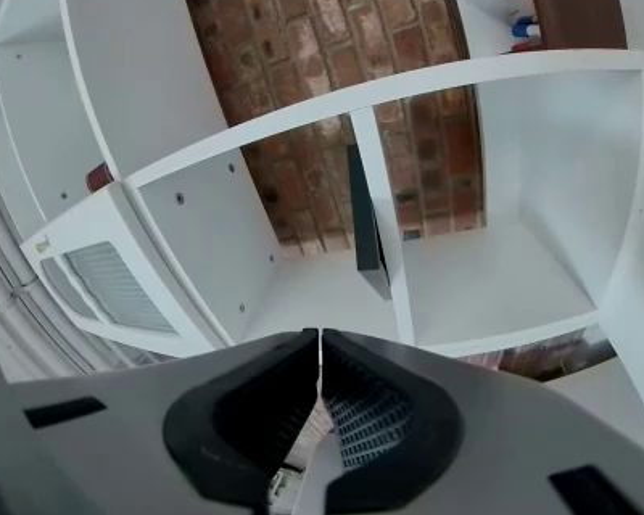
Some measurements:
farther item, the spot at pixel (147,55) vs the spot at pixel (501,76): The spot at pixel (147,55)
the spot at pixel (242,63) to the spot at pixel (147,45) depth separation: 153 mm
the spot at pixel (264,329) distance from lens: 369 mm
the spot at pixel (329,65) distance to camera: 341 mm
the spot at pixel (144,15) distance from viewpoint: 185 mm
